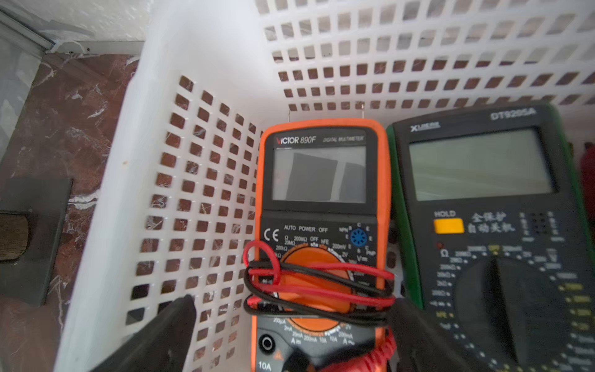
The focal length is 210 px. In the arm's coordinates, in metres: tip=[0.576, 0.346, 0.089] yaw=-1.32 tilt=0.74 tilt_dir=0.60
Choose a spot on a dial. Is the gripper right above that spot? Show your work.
Dial: pixel (511, 309)
Going straight down, the gripper lands at: (302, 296)
Gap right in the picture ≈ 0.099 m
Gap up in the picture ≈ -0.002 m
Picture right, in the arm's axes = (cos(yaw), sin(yaw)) = (cos(-1.32), sin(-1.32)) = (0.248, -0.969)
Picture up, in the arm's axes = (-sin(yaw), cos(yaw)) = (0.969, 0.248)
Move = gap right * picture right + gap up * picture up = 0.099 * (0.248, -0.969) + (-0.002) * (0.969, 0.248) = (0.023, -0.096) m
Target = tip + move = (0.576, 0.346) + (0.023, -0.096) = (0.599, 0.250) m
Length of the move = sqrt(0.023^2 + (-0.096)^2) = 0.099 m
Lined up (within 0.02 m)? 0.099 >= 0.02, so no
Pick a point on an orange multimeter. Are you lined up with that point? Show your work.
Orange multimeter: pixel (323, 183)
Going straight down, the gripper lands at: (302, 296)
Gap right in the picture ≈ 0.013 m
Gap up in the picture ≈ 0.058 m
Picture right, in the arm's axes = (cos(yaw), sin(yaw)) = (cos(-1.32), sin(-1.32)) = (0.248, -0.969)
Picture up, in the arm's axes = (-sin(yaw), cos(yaw)) = (0.969, 0.248)
Move = gap right * picture right + gap up * picture up = 0.013 * (0.248, -0.969) + 0.058 * (0.969, 0.248) = (0.059, 0.002) m
Target = tip + move = (0.576, 0.346) + (0.059, 0.002) = (0.635, 0.348) m
Length of the move = sqrt(0.059^2 + 0.002^2) = 0.059 m
Lined up (within 0.02 m)? 0.059 >= 0.02, so no
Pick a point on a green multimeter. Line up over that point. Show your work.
Green multimeter: pixel (496, 250)
Going straight down, the gripper lands at: (302, 296)
Gap right in the picture ≈ 0.098 m
Gap up in the picture ≈ 0.023 m
Picture right, in the arm's axes = (cos(yaw), sin(yaw)) = (cos(-1.32), sin(-1.32)) = (0.248, -0.969)
Picture up, in the arm's axes = (-sin(yaw), cos(yaw)) = (0.969, 0.248)
Move = gap right * picture right + gap up * picture up = 0.098 * (0.248, -0.969) + 0.023 * (0.969, 0.248) = (0.047, -0.089) m
Target = tip + move = (0.576, 0.346) + (0.047, -0.089) = (0.623, 0.257) m
Length of the move = sqrt(0.047^2 + (-0.089)^2) = 0.101 m
Lined up before the move (within 0.02 m)? 0.101 >= 0.02, so no
